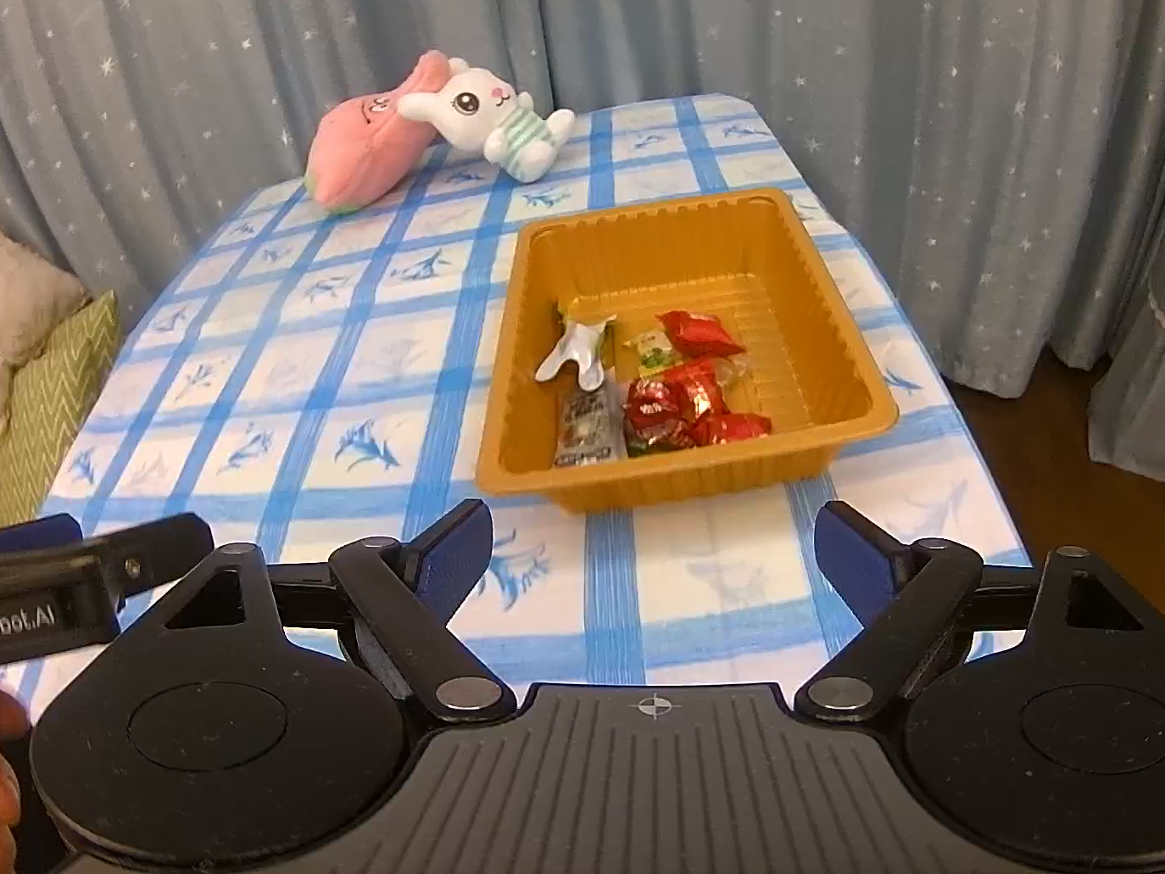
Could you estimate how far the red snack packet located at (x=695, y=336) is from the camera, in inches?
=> Approximately 16.5 in.
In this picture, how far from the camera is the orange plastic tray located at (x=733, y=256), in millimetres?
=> Approximately 506 mm.
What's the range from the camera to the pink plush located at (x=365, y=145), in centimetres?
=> Approximately 65.2 cm.
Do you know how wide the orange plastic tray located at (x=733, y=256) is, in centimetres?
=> Approximately 21.1 cm.
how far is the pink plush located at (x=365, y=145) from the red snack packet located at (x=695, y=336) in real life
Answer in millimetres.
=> Approximately 487 mm.
